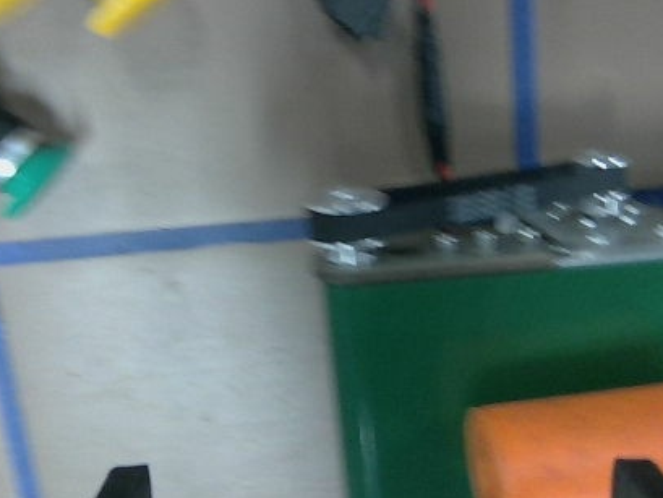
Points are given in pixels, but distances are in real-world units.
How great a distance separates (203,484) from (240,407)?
4.4 centimetres

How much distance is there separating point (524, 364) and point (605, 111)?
0.117 meters

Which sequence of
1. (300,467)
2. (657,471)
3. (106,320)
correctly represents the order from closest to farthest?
(657,471), (106,320), (300,467)

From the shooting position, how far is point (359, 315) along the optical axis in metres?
0.258

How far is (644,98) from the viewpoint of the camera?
0.314 meters

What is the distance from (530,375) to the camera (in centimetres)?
27.2

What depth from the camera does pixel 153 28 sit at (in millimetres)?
292

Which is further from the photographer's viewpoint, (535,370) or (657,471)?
(535,370)

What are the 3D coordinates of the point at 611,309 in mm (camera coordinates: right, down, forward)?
(98, 21, 266)

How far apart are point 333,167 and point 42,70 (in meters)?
0.123

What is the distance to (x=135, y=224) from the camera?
31.6 centimetres

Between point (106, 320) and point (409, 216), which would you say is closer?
point (409, 216)

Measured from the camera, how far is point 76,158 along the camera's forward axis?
306 millimetres

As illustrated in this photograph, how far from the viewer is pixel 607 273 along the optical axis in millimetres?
261

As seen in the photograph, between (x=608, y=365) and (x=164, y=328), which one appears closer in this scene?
(x=608, y=365)

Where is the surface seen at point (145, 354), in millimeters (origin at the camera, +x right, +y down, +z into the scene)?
(-83, 47, 335)

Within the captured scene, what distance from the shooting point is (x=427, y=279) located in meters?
0.256

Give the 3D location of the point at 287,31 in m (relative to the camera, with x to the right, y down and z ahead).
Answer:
(-0.017, -0.087, 0.295)

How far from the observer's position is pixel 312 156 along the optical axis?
311 millimetres

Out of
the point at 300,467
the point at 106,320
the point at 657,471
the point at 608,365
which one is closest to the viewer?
the point at 657,471

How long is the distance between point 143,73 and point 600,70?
0.613 ft

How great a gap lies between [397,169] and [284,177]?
0.048 meters

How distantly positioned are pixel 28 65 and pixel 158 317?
4.63 inches
